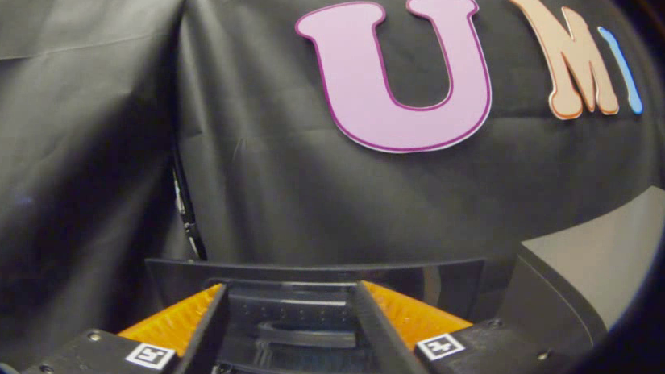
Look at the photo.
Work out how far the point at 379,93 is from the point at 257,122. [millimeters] Best guess: 206 mm.
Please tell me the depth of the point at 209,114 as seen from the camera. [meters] The camera is 0.391 m from the point at 209,114.
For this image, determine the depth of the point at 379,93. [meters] It's roughly 0.371 m from the lens.
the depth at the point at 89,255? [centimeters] Close to 23.8 cm.
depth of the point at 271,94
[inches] Somewhere near 16.0 in.
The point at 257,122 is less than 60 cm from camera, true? yes
